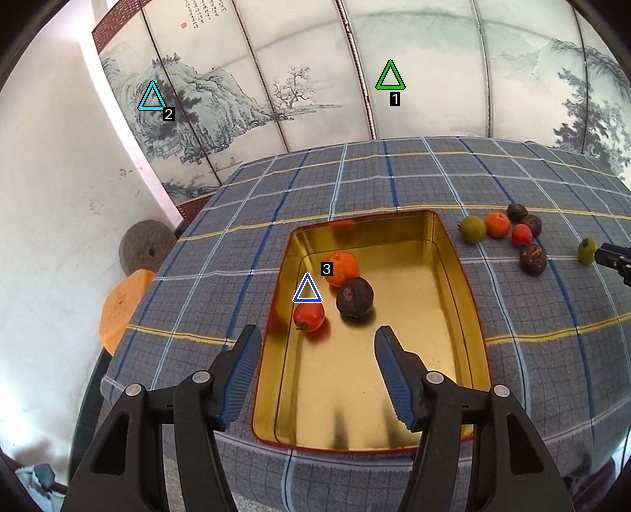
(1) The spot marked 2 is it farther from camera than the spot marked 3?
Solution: yep
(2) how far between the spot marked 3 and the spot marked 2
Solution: roughly 1.491 metres
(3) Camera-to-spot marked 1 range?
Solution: roughly 0.629 metres
